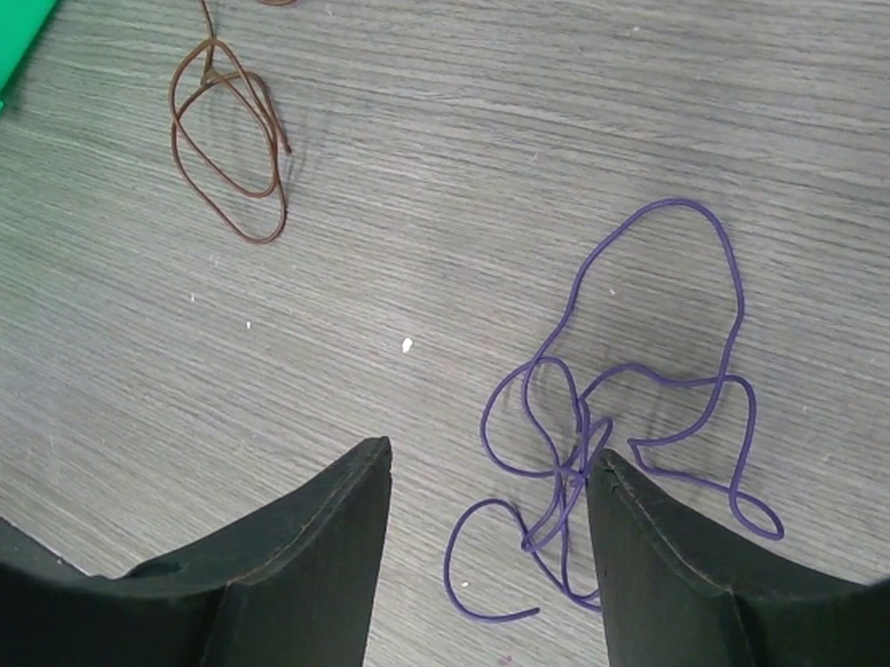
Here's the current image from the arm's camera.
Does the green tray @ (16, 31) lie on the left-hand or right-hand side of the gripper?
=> It's left for the green tray @ (16, 31).
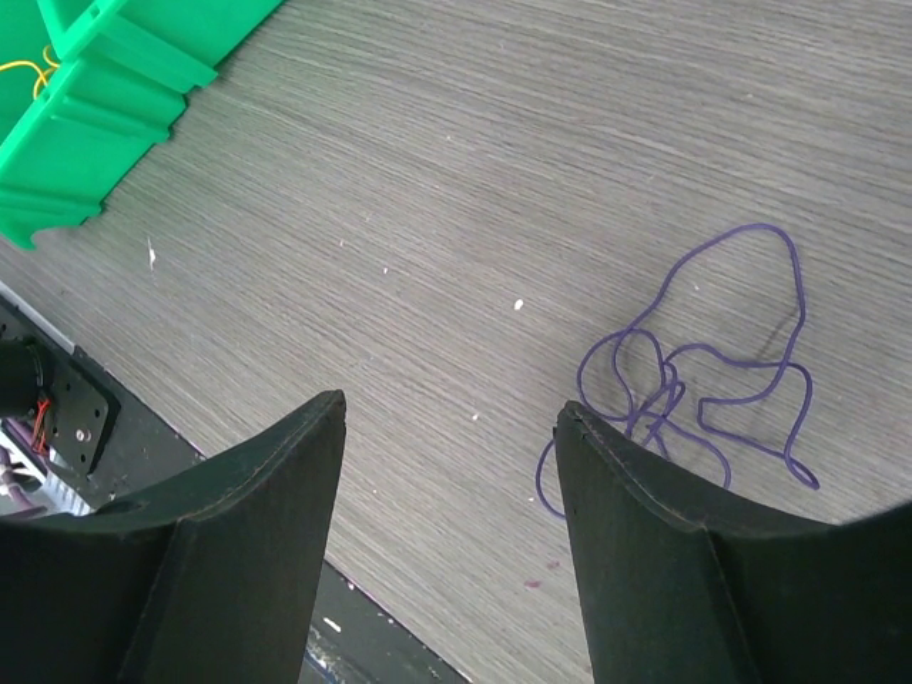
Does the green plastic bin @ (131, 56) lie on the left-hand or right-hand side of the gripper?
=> It's left for the green plastic bin @ (131, 56).
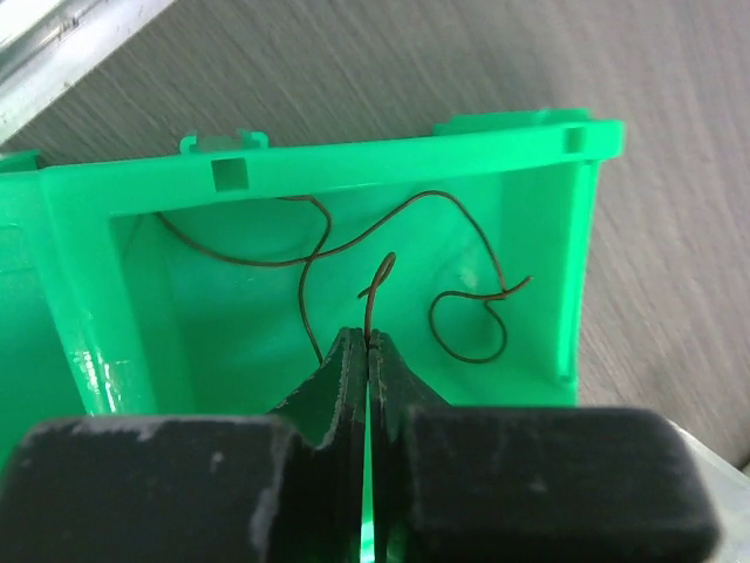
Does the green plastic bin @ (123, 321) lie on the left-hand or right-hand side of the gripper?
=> It's left for the green plastic bin @ (123, 321).
